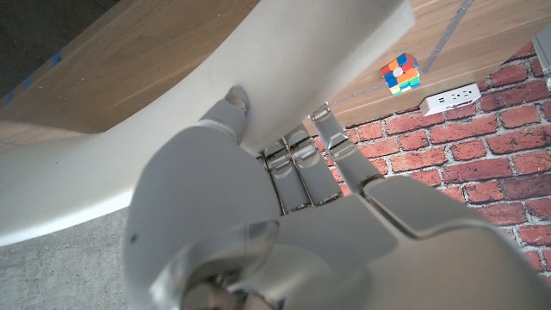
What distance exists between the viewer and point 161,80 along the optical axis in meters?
0.37

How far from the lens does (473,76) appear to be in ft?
1.86

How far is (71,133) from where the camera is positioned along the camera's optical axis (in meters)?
0.49

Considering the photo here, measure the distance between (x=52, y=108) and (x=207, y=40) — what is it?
14.54 inches

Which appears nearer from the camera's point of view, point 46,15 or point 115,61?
point 115,61

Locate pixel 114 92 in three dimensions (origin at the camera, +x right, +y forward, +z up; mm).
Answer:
(-309, 376, 122)

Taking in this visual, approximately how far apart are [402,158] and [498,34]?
1.350 feet

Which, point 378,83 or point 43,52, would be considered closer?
point 378,83

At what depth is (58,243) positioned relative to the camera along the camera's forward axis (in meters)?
0.71

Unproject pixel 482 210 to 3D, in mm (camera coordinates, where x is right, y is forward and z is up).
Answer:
(699, 632, -154)

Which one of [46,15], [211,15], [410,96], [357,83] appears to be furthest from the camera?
[46,15]

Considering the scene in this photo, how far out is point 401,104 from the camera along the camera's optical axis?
684 millimetres

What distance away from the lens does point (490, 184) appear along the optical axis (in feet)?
2.07

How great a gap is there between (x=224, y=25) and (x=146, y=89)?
219mm

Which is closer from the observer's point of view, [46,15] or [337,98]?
[337,98]

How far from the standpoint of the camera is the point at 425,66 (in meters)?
0.47

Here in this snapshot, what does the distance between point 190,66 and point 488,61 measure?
733 millimetres

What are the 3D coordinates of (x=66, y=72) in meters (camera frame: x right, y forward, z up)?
(-0.337, 0.315, 0.132)

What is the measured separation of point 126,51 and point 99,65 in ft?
0.19

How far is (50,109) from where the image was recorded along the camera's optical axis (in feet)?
1.29

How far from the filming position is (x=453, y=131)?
0.69 metres

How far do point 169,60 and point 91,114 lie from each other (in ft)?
0.86

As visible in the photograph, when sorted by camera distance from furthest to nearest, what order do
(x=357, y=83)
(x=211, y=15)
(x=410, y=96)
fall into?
1. (x=410, y=96)
2. (x=357, y=83)
3. (x=211, y=15)
